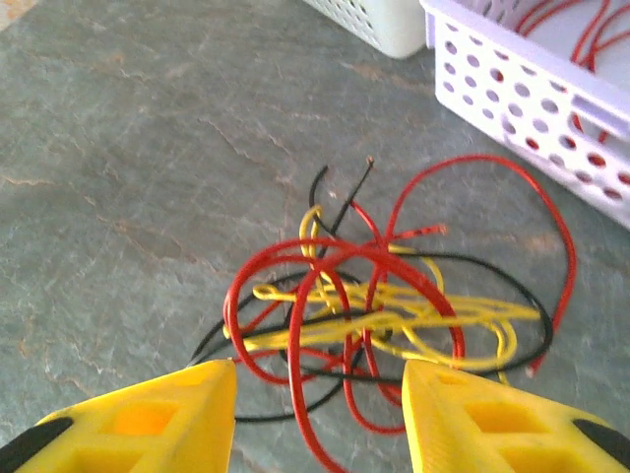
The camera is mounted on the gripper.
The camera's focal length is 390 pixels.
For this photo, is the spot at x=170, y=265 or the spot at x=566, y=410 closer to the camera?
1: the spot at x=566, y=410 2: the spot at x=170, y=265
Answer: 1: the spot at x=566, y=410
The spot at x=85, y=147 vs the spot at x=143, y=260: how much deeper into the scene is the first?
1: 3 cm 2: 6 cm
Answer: 2: 6 cm
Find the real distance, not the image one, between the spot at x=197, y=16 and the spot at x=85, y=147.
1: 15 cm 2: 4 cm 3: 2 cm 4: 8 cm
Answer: 1: 15 cm
